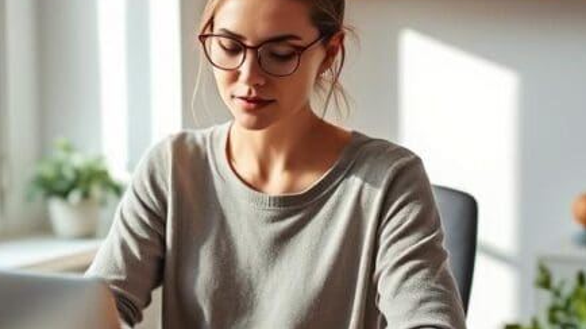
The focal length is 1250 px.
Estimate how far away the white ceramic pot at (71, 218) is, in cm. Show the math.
Endpoints: (47, 213), (101, 213)
Real span: about 12.8 cm
Span in pixels = 101 - 47 = 54 px
Distance = focal length * real span / span in pixels = 1250 * 12.8 / 54 = 296.3 cm
